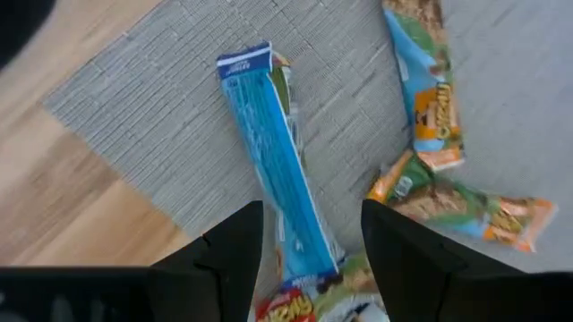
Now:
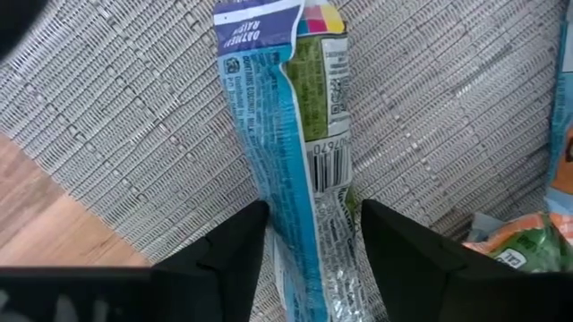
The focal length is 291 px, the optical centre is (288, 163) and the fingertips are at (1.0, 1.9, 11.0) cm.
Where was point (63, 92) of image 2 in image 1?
[124, 110]
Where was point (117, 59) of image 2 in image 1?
[160, 89]
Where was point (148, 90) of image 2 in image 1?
[179, 106]
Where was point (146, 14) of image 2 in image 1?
[179, 63]
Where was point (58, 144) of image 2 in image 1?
[118, 144]
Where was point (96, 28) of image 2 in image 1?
[149, 72]
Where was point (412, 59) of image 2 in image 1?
[327, 79]
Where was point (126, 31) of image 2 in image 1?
[166, 73]
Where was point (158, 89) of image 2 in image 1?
[185, 105]
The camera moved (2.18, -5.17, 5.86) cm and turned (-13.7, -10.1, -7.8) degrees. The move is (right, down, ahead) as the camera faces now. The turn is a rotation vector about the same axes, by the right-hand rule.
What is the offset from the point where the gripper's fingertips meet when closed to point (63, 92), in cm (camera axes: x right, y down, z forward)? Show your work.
In image 1: (124, 110)
Lens distortion: small
Corrected for the turn = (124, 110) rotated by (13.7, 10.1, 7.8) degrees = (189, 22)
Shift in x = 189 − 63 = 126 px
Pixels from centre = 189 − 288 = -99 px
Depth = (focal length × move right − pixels from centre × move ahead) ÷ shift = (291 × 2.18 − (-99) × 5.86) ÷ 126 = (634.38 − (-580.14)) ÷ 126 = 1214.52 ÷ 126 = 9.6 cm
Right of the camera ≈ -7.6 cm
Down from the camera ≈ -2.4 cm
From the fingertips = (right, down, depth) − fingertips = (-7.6, -2.4, 9.6) − (1.0, 1.9, 11.0) = (-8.6, -4.3, -1.4) cm
Would closing now pinch that exact spot? no
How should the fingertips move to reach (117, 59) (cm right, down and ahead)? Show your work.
In image 1: (160, 89)
Lens distortion: small
Corrected for the turn = (160, 89) rotated by (13.7, 10.1, 7.8) degrees = (224, 1)
Shift in x = 224 − 117 = 107 px
Pixels from centre = 224 − 288 = -64 px
Depth = (focal length × move right − pixels from centre × move ahead) ÷ shift = (291 × 2.18 − (-64) × 5.86) ÷ 107 = (634.38 − (-375.04)) ÷ 107 = 1009.42 ÷ 107 = 9.4 cm
Right of the camera = (x − centre x) × depth ÷ focal length = (117 − 288) × 9.4 ÷ 291 = -5.5 cm
Down from the camera = (y − centre y) × depth ÷ focal length = (59 − 163) × 9.4 ÷ 291 = -3.4 cm
From the fingertips = (right, down, depth) − fingertips = (-5.5, -3.4, 9.4) − (1.0, 1.9, 11.0) = (-6.5, -5.3, -1.6) cm
Would closing now pinch that exact spot? no
